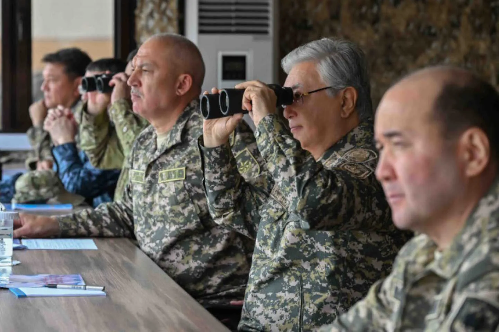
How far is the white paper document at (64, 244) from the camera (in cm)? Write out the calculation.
Edges: (22, 244), (95, 244)
Actual size ≈ 20.2 cm
Apparent size = 95 - 22 = 73 px
Focal length ≈ 1470 px
Distance = focal length * actual size / apparent size = 1470 * 20.2 / 73 = 406.8 cm
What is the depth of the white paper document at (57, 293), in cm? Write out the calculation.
Edges: (12, 293), (104, 291)
Actual size ≈ 21.0 cm
Apparent size = sqrt((104 - 12)^2 + (293 - 291)^2) = 92 px
Distance = focal length * actual size / apparent size = 1470 * 21.0 / 92 = 335.5 cm
